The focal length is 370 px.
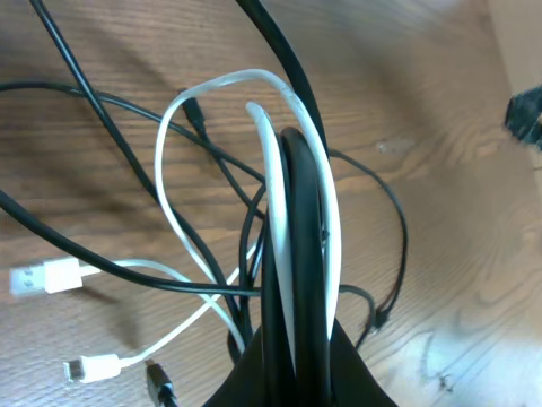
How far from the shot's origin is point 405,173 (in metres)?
0.442

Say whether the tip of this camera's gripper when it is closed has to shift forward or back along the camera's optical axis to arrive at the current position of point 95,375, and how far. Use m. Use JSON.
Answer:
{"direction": "forward", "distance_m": 0.118}

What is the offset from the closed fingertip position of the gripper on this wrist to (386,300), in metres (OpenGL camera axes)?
(0.115, -0.068, -0.282)

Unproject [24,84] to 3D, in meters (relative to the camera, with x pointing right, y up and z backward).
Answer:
(-0.139, 0.068, -0.218)

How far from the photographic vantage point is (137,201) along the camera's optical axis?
24.4 cm

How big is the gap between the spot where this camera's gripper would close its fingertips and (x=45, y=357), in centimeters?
17.1

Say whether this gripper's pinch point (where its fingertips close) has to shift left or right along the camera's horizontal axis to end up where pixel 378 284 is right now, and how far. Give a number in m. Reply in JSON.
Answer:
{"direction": "right", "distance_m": 0.106}

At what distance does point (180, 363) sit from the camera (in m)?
0.242

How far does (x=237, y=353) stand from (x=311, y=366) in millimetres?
222

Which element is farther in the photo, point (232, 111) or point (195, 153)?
point (232, 111)

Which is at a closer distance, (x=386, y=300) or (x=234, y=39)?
(x=234, y=39)

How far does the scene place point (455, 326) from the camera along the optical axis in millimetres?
450

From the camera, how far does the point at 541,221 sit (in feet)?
2.390

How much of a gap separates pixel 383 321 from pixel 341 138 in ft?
0.637

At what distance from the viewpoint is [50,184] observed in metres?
0.217

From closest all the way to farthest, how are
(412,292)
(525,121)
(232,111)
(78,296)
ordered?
(525,121) → (78,296) → (232,111) → (412,292)

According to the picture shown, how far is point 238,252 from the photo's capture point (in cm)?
28.1

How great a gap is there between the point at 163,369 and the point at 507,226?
61.4 centimetres

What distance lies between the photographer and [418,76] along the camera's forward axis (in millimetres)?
507

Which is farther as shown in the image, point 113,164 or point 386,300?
point 386,300

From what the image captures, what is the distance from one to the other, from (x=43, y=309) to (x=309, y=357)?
195 millimetres

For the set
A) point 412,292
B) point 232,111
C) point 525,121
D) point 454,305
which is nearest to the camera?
point 525,121

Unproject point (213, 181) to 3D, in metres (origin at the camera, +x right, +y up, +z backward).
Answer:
(-0.042, 0.017, -0.280)

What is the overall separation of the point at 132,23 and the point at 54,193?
13.2 centimetres

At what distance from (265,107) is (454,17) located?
1.700ft

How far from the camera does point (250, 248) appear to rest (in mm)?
287

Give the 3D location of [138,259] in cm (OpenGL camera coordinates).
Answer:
(-8.3, -3.5, -23.7)
